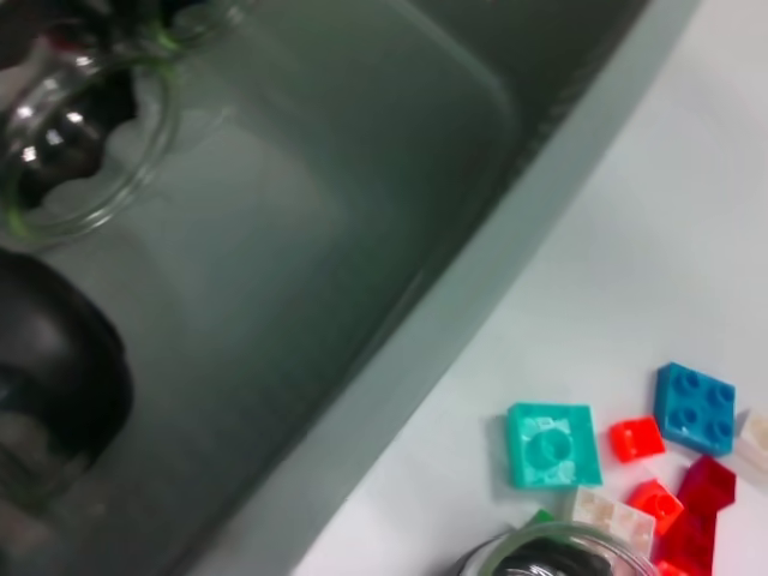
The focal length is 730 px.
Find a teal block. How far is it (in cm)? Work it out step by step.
Pixel: (550, 437)
Edges: (509, 445), (595, 445)
Span in the image = 595 - 509 = 86 px
True span ≈ 3.3 cm
Depth = focal length × true span / span in the image = 730 × 3.3 / 86 = 28.0 cm
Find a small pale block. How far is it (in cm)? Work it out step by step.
Pixel: (609, 515)
Edges: (574, 499), (652, 538)
Span in the image = √((652 - 574)² + (538 - 499)²) = 87 px
True span ≈ 3.3 cm
Depth = focal length × true span / span in the image = 730 × 3.3 / 87 = 27.7 cm
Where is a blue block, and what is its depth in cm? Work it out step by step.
Pixel: (694, 405)
Edges: (654, 405), (734, 413)
Span in the image = √((734 - 654)² + (413 - 405)²) = 80 px
True span ≈ 3.3 cm
Depth = focal length × true span / span in the image = 730 × 3.3 / 80 = 30.1 cm
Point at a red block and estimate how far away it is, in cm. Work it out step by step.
Pixel: (636, 438)
Edges: (612, 445), (659, 432)
Span in the image = √((659 - 612)² + (445 - 432)²) = 49 px
True span ≈ 1.9 cm
Depth = focal length × true span / span in the image = 730 × 1.9 / 49 = 28.3 cm
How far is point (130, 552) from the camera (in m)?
0.235
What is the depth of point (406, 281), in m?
0.297
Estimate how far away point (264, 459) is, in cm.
25.6
